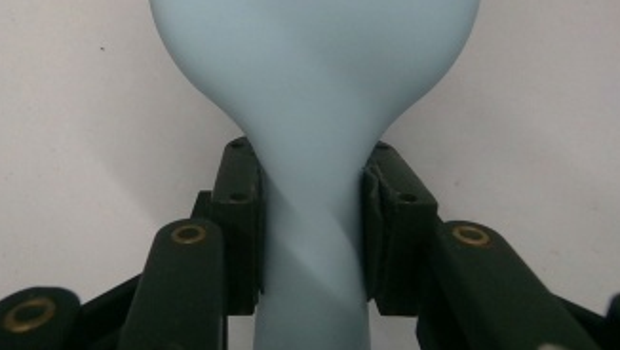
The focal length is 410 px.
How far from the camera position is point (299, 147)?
0.289 feet

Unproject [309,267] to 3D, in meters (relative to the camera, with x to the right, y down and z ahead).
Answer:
(0.000, 0.020, 0.089)

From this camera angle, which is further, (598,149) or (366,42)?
(598,149)

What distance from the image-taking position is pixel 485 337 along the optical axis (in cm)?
5.6

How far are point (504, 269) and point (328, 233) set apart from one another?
0.034 m

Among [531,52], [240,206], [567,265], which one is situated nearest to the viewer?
[240,206]

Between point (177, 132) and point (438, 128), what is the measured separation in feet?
0.317

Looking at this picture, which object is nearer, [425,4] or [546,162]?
[425,4]

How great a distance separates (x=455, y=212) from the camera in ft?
0.477

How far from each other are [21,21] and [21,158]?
0.214 feet

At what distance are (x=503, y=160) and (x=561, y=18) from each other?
0.065 m

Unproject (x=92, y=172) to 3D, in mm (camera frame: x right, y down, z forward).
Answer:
(-83, -1, 150)

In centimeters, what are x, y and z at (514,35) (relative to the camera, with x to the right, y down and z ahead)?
(7.8, -5.4, 16.4)

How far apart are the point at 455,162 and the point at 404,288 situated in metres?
0.079

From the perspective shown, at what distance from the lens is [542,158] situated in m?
0.150

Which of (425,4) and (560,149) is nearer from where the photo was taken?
(425,4)

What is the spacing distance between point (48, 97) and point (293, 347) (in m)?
0.141

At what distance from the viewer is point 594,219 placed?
0.474 feet

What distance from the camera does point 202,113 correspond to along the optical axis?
0.511 ft

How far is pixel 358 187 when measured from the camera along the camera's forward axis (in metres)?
0.093

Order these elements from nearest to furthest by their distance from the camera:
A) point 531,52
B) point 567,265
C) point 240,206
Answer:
1. point 240,206
2. point 567,265
3. point 531,52

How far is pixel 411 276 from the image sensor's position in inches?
3.24

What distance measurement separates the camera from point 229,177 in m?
0.085
